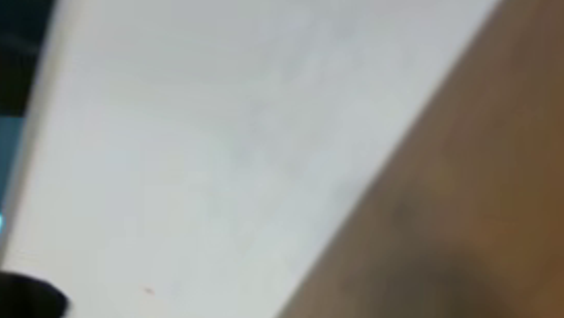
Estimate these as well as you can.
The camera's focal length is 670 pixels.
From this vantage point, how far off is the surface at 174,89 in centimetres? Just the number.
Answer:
69.9
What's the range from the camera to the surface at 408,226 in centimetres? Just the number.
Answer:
57.3
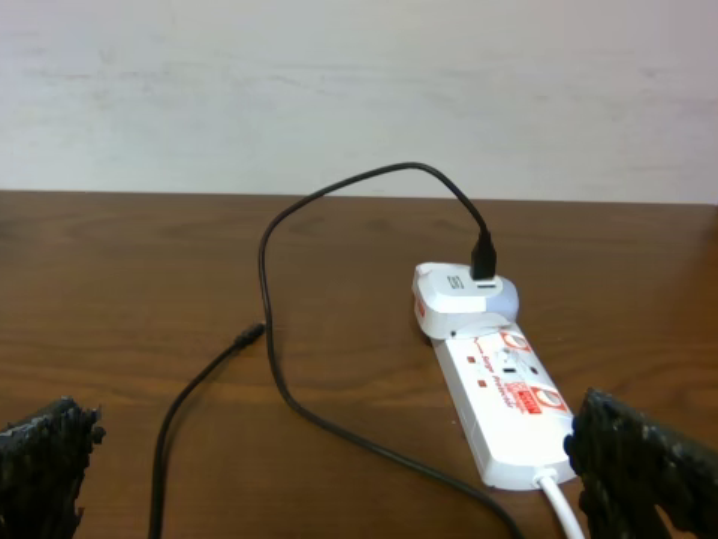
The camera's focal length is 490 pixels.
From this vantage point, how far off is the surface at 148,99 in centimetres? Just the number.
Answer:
53.2
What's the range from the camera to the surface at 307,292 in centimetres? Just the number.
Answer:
43.0
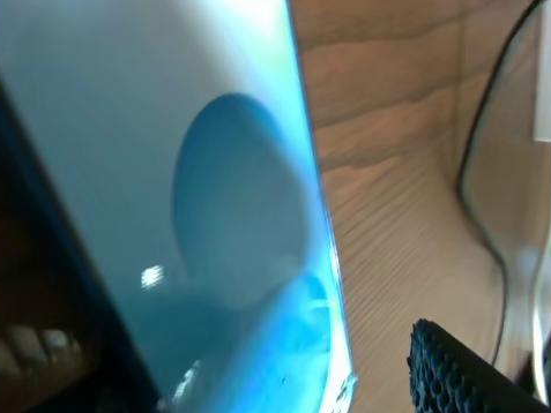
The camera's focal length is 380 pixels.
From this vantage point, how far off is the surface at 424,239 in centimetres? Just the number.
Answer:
19.1
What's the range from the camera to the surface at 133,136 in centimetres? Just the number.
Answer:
7.6
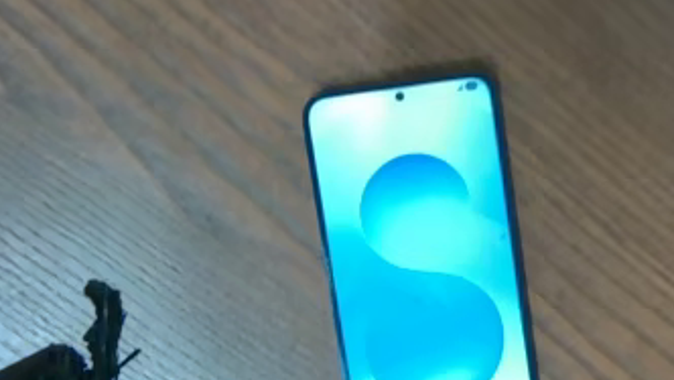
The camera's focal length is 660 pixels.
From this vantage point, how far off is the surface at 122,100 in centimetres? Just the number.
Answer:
25.5
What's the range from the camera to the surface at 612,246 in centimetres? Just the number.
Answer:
26.9
